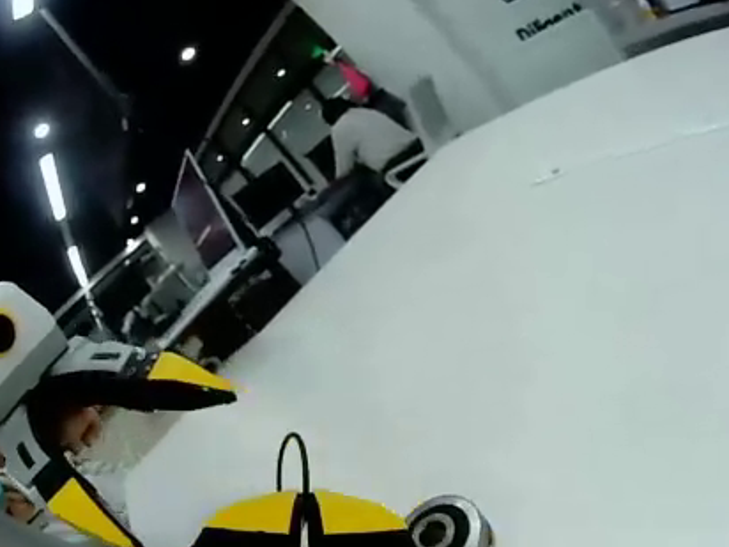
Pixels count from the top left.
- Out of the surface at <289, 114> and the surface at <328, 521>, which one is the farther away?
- the surface at <289, 114>
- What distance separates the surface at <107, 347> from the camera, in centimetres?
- 18.0 centimetres
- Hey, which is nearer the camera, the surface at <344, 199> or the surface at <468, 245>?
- the surface at <468, 245>
